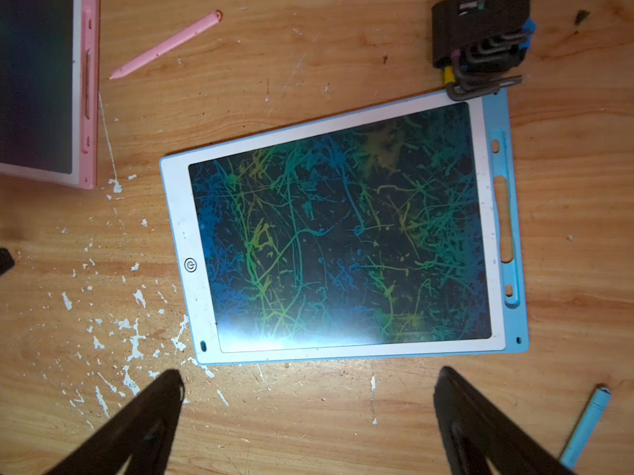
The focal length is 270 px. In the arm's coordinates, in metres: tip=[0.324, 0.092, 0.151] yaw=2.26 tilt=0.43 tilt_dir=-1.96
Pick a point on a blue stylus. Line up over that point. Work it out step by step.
Blue stylus: at (594, 411)
Where the gripper would land: (345, 283)
Error right in the picture ≈ 0.181 m
Error up in the picture ≈ -0.077 m
Picture right, in the arm's axes = (cos(yaw), sin(yaw)) = (cos(2.26), sin(2.26)) = (-0.636, 0.772)
Picture up, in the arm's axes = (-sin(yaw), cos(yaw)) = (-0.772, -0.636)
Move = error right × picture right + error up × picture up = 0.181 × (-0.636, 0.772) + (-0.077) × (-0.772, -0.636) = (-0.056, 0.189) m
Target = tip + move = (0.324, 0.092) + (-0.056, 0.189) = (0.268, 0.281) m
Length of the move = √((-0.056)² + 0.189²) = 0.197 m
Lined up already (within 0.02 m)? 0.197 ≥ 0.02, so no
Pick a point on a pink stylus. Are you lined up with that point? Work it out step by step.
Pink stylus: at (212, 19)
Where the gripper would land: (345, 283)
Error right in the picture ≈ -0.115 m
Error up in the picture ≈ 0.208 m
Picture right, in the arm's axes = (cos(yaw), sin(yaw)) = (cos(2.26), sin(2.26)) = (-0.636, 0.772)
Picture up, in the arm's axes = (-sin(yaw), cos(yaw)) = (-0.772, -0.636)
Move = error right × picture right + error up × picture up = -0.115 × (-0.636, 0.772) + 0.208 × (-0.772, -0.636) = (-0.087, -0.221) m
Target = tip + move = (0.324, 0.092) + (-0.087, -0.221) = (0.237, -0.129) m
Length of the move = √((-0.087)² + (-0.221)²) = 0.238 m
Lined up (within 0.02 m)? 0.238 ≥ 0.02, so no
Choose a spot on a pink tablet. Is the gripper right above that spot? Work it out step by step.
Pink tablet: at (16, 49)
Where the gripper would land: (345, 283)
Error right in the picture ≈ -0.344 m
Error up in the picture ≈ 0.211 m
Picture right, in the arm's axes = (cos(yaw), sin(yaw)) = (cos(2.26), sin(2.26)) = (-0.636, 0.772)
Picture up, in the arm's axes = (-sin(yaw), cos(yaw)) = (-0.772, -0.636)
Move = error right × picture right + error up × picture up = -0.344 × (-0.636, 0.772) + 0.211 × (-0.772, -0.636) = (0.056, -0.400) m
Target = tip + move = (0.324, 0.092) + (0.056, -0.400) = (0.380, -0.308) m
Length of the move = √(0.056² + (-0.400)²) = 0.404 m
Lined up (within 0.02 m)? 0.404 ≥ 0.02, so no
